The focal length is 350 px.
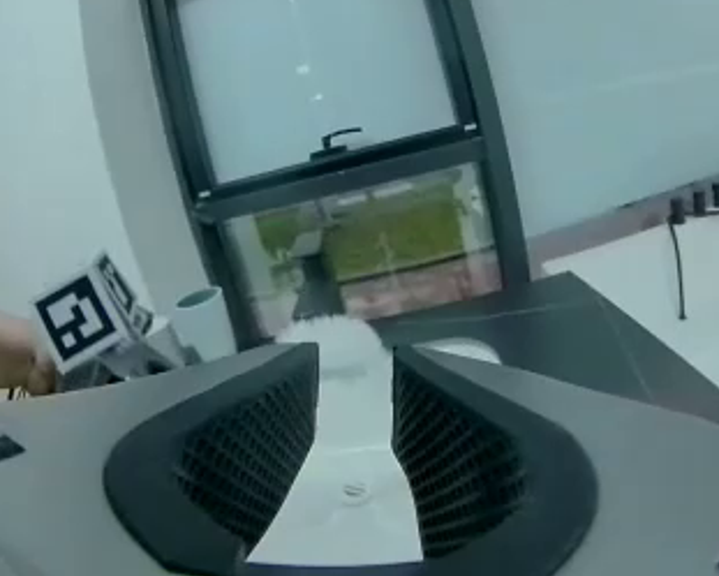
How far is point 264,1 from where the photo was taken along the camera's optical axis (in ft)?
3.217

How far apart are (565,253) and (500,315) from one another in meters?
0.782

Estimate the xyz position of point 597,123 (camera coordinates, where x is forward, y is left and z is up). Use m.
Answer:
(1.132, -0.973, 0.586)

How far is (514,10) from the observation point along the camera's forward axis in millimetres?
961

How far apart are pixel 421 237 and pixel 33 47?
167.5cm

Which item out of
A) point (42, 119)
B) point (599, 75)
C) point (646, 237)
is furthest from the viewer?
point (646, 237)

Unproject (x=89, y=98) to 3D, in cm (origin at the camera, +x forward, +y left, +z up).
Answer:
(81.5, 87.7, 53.9)

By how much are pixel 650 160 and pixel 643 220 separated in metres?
0.260

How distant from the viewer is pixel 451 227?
4.403 feet

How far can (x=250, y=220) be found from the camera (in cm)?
137.9

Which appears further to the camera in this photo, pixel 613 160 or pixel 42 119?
pixel 613 160

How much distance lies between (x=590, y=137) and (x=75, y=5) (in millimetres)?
1986

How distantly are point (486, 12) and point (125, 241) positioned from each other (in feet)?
5.012

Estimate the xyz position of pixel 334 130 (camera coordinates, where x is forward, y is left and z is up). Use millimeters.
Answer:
(1193, 95, 575)

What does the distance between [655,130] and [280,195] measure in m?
1.591

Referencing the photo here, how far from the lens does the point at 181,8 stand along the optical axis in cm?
99.3

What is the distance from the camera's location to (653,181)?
1220 millimetres

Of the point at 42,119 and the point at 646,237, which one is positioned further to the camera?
the point at 646,237

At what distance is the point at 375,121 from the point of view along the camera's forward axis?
1169mm

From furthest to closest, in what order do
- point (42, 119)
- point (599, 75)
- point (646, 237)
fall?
point (646, 237), point (599, 75), point (42, 119)

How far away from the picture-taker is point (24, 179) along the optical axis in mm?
980

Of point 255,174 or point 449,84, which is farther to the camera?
point 255,174

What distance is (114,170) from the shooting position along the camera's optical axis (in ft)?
3.084
